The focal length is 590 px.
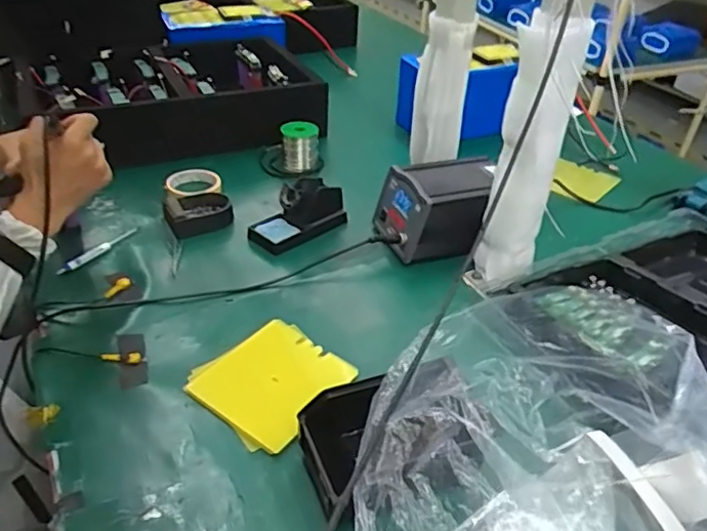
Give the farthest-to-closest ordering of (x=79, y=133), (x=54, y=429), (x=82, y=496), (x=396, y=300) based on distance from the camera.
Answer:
(x=396, y=300), (x=79, y=133), (x=54, y=429), (x=82, y=496)

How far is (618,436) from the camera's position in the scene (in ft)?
1.916

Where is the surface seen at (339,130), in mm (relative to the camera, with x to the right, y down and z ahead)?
(-30, -290, 1276)

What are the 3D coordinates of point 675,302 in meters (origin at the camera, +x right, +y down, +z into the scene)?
(0.394, 0.046, 0.725)

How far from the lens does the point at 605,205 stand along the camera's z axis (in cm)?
104.2

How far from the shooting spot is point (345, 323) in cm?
75.0

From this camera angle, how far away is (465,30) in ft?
2.712

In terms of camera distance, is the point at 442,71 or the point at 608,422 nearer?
the point at 608,422

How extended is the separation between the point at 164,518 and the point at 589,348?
16.61 inches

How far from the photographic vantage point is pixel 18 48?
1090 millimetres

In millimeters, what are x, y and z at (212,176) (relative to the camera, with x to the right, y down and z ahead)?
(-236, -149, 995)

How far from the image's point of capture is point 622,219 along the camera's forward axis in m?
1.018

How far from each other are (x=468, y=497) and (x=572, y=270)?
413 millimetres

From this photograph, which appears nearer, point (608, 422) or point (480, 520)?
point (480, 520)

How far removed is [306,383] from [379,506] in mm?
195

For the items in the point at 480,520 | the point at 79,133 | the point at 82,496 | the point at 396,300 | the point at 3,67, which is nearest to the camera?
the point at 480,520

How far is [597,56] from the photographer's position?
5.969 feet

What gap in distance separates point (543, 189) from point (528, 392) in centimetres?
27.1

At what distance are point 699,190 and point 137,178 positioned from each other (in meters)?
0.955

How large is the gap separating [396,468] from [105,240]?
59.3 cm

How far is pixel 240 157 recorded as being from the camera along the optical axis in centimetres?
110.4

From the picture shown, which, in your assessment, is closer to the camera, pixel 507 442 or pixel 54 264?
pixel 507 442

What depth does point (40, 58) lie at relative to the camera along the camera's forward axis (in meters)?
1.109
